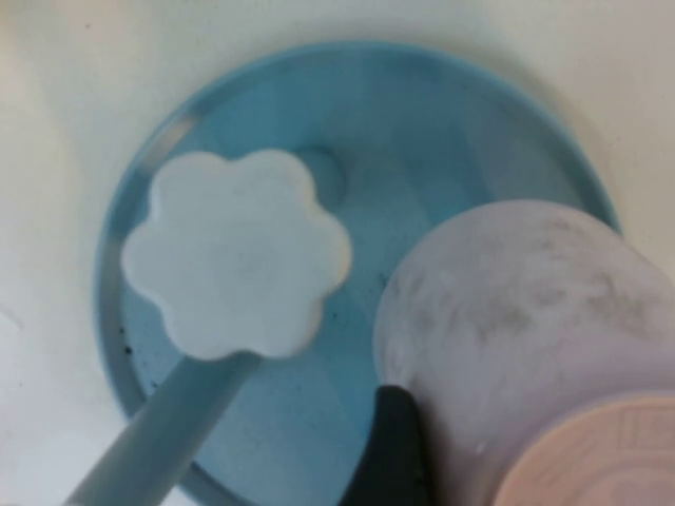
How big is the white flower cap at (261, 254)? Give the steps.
Actual span ≈ 3.4 cm
Opposite edges: (120, 259), (352, 252)
Apparent span = √((352 - 120)² + (259 - 252)²) = 232 px
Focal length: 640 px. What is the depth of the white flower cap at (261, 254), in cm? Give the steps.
Depth = focal length · actual span / apparent span = 640 · 3.4 / 232 = 9.4 cm
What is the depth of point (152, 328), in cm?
25.1
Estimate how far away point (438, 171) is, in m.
0.233
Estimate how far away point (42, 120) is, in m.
0.240
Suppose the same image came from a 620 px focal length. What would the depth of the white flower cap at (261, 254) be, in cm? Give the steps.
Depth = focal length · actual span / apparent span = 620 · 3.4 / 232 = 9.1 cm
